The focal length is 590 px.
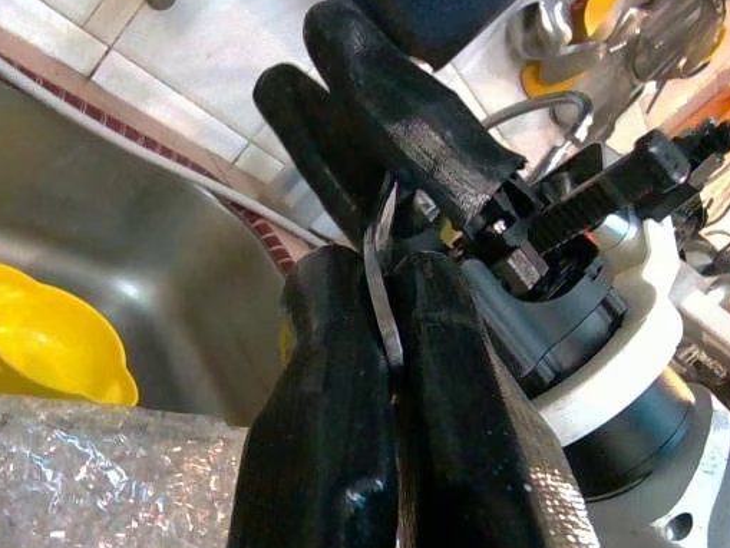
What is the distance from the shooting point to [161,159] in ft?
1.68

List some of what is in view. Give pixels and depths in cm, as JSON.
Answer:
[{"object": "yellow funnel", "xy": [38, 340], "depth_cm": 42.6}]

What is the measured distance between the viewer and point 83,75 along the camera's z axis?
0.51 meters

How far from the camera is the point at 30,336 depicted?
0.42m

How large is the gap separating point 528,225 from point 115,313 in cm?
50.2

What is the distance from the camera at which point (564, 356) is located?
0.448ft

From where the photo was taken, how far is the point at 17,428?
0.16 metres

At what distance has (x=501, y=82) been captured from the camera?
0.81 metres

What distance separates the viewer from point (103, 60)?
51.5 centimetres

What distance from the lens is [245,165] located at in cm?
69.5

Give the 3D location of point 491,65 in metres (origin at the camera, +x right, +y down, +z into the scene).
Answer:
(0.167, -0.278, 0.770)

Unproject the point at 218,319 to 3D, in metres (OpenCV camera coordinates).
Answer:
(-0.147, 0.046, 0.573)

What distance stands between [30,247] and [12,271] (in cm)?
9.3

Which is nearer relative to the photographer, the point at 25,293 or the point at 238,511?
the point at 238,511

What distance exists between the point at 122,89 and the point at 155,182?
0.341 ft

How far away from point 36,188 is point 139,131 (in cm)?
10.5

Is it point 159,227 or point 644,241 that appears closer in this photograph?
point 644,241
